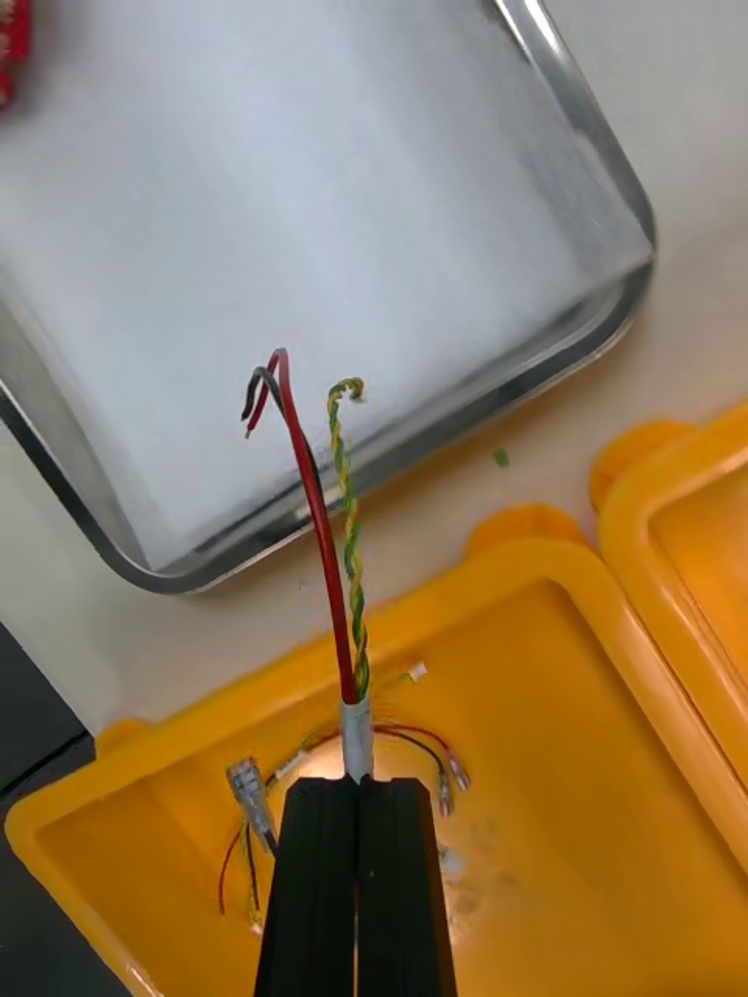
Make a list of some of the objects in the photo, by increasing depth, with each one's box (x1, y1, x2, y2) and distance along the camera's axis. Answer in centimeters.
1. yellow plastic bin: [591, 403, 748, 787]; 18.6 cm
2. white paper sheet: [0, 0, 650, 567]; 23.5 cm
3. small green scrap: [492, 449, 510, 467]; 26.2 cm
4. metal tray: [0, 0, 656, 594]; 27.3 cm
5. yellow plastic bin: [8, 528, 748, 997]; 29.8 cm
6. wire connector cable: [447, 749, 471, 791]; 30.1 cm
7. wire connector cable: [438, 771, 455, 818]; 30.6 cm

